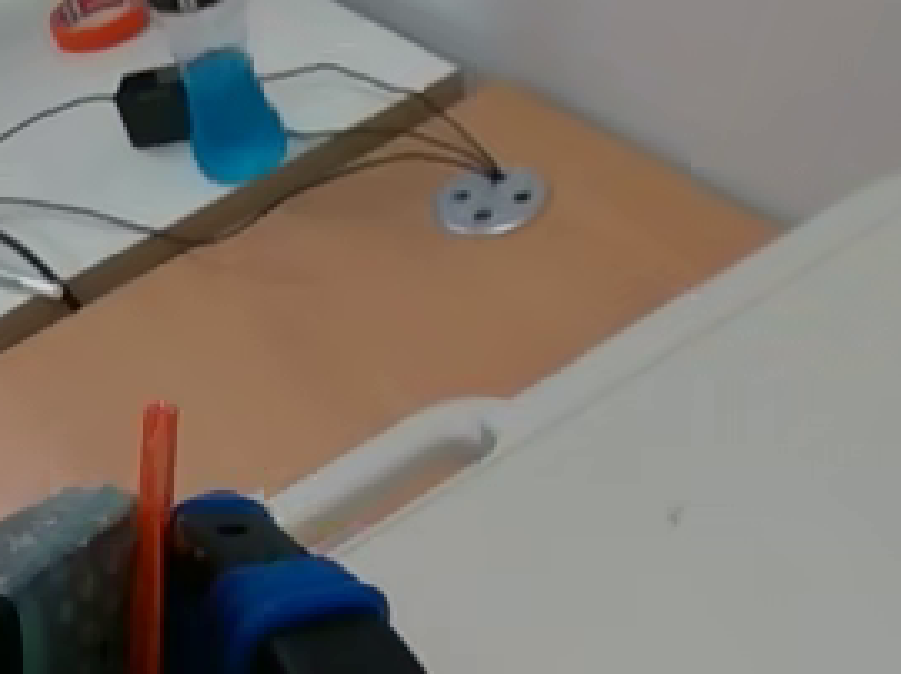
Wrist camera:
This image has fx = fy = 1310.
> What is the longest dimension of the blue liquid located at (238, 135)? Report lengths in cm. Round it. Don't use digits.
nine centimetres
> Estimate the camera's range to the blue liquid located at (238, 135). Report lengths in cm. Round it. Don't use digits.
ninety-four centimetres
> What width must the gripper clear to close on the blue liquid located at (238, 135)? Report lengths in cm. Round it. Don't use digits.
six centimetres
